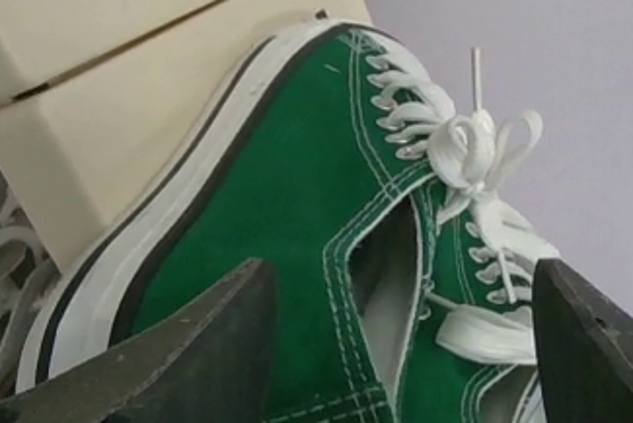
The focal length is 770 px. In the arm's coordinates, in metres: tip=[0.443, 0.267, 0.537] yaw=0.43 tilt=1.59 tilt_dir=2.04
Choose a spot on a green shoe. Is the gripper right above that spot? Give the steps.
Green shoe: at (295, 174)
Spot straight below the gripper: (299, 298)
Gap right in the image ≈ 0.019 m
Gap up in the image ≈ 0.056 m
Image right, in the arm's axes = (cos(yaw), sin(yaw)) = (cos(0.43), sin(0.43)) = (0.909, 0.417)
Image up, in the arm's axes = (-sin(yaw), cos(yaw)) = (-0.417, 0.909)
Move = gap right * image right + gap up * image up = 0.019 * (0.909, 0.417) + 0.056 * (-0.417, 0.909) = (-0.006, 0.059) m
New position = tip + move = (0.443, 0.267) + (-0.006, 0.059) = (0.437, 0.326) m
Distance to move = sqrt((-0.006)^2 + 0.059^2) = 0.059 m
Lined up (within 0.02 m)? 0.059 >= 0.02, so no
